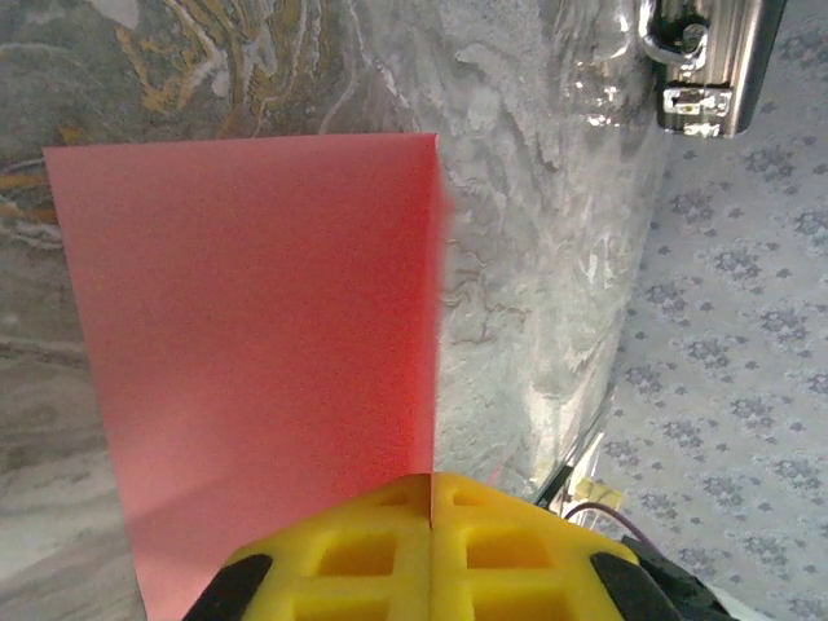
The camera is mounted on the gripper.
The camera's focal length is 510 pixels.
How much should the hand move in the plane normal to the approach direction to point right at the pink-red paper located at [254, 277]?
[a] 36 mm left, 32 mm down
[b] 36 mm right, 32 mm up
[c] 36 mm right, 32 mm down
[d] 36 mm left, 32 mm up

[d]

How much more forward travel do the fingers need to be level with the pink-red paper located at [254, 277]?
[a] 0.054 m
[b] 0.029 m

[b]

